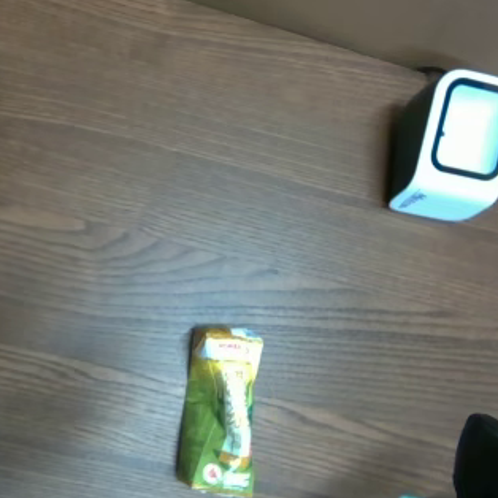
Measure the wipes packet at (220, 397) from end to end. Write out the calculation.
True size ≈ 12.9 cm
Endpoints: (214, 492), (225, 329)
Size in pixels = √((225 − 214)² + (492 − 329)²) = 163 px
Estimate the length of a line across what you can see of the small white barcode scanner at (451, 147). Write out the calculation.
True size ≈ 13.9 cm
Endpoints: (434, 218), (470, 70)
Size in pixels = √((470 − 434)² + (218 − 70)²) = 152 px
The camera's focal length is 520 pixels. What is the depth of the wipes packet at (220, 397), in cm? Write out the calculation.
Distance = focal length × true size / size in pixels = 520 × 12.9 / 163 = 41.2 cm
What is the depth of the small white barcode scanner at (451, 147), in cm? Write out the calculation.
Distance = focal length × true size / size in pixels = 520 × 13.9 / 152 = 47.6 cm
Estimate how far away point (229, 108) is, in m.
0.51
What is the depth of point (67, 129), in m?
0.48
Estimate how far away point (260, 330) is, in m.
0.48
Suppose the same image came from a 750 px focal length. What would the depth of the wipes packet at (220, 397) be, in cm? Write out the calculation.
Distance = focal length × true size / size in pixels = 750 × 12.9 / 163 = 59.4 cm
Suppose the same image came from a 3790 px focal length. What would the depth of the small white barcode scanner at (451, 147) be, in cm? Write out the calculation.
Distance = focal length × true size / size in pixels = 3790 × 13.9 / 152 = 346.6 cm
